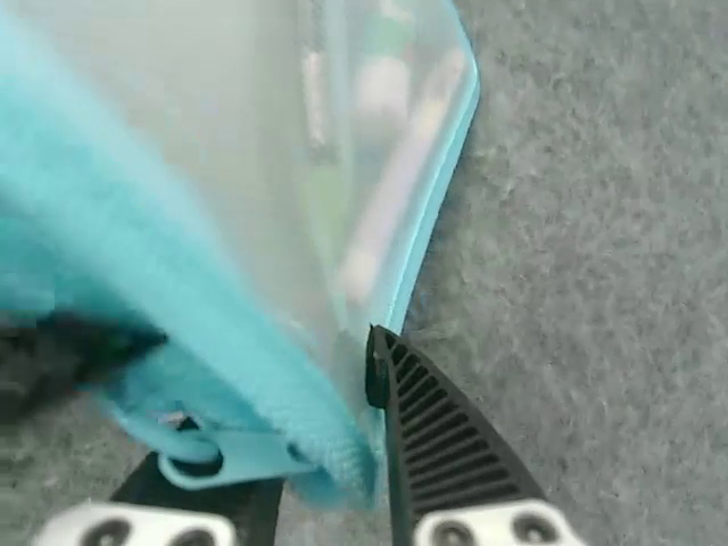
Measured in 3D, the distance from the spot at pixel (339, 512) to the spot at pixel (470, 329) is nine centimetres.
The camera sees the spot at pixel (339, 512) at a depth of twenty centimetres.
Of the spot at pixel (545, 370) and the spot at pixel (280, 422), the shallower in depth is the spot at pixel (280, 422).
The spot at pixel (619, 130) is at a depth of twenty-five centimetres.
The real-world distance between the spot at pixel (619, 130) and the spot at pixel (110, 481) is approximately twenty-seven centimetres.
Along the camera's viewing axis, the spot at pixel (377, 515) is twenty-one centimetres out.
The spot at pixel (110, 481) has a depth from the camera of nineteen centimetres.
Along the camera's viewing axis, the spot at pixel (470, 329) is twenty-two centimetres out.
